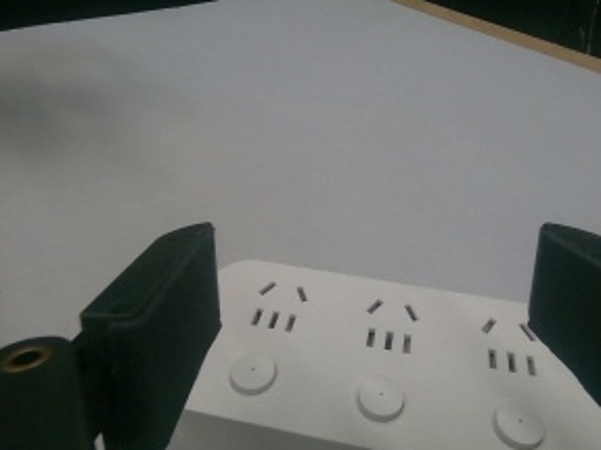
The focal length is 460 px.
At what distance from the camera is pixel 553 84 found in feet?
1.332

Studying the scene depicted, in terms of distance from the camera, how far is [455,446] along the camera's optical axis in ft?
0.428

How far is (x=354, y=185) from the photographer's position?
284 millimetres

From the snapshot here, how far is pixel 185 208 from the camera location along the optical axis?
0.268m

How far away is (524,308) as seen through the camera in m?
0.168

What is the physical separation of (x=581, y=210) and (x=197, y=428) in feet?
0.801

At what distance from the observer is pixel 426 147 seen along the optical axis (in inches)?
12.58

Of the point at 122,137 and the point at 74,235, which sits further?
the point at 122,137

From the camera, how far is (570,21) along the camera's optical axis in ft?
6.005

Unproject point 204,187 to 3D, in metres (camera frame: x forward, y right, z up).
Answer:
(0.283, -0.059, 0.023)

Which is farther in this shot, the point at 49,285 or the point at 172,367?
the point at 49,285

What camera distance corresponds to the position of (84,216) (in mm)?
263

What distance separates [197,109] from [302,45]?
0.177 metres

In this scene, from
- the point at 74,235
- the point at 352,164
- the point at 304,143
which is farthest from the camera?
the point at 304,143

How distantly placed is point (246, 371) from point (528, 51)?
0.481 metres

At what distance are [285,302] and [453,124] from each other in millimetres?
237

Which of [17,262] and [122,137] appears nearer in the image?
[17,262]

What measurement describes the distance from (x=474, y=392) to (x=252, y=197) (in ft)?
0.561

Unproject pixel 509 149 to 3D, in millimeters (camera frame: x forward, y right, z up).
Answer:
(318, 150, 54)

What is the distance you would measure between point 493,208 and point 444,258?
0.058m

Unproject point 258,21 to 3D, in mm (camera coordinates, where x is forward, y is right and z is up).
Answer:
(540, -49, 241)

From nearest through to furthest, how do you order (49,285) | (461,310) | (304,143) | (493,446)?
(493,446), (461,310), (49,285), (304,143)

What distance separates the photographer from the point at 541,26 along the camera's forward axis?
1.850 m
